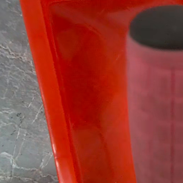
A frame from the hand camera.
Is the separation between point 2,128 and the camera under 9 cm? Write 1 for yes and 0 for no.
0
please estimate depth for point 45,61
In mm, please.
110 mm.
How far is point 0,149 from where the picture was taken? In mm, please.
176 mm.
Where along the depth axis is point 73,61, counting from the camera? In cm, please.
16.6 cm.
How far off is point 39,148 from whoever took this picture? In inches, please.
7.0 in.
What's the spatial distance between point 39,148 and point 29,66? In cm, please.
5.0 cm.
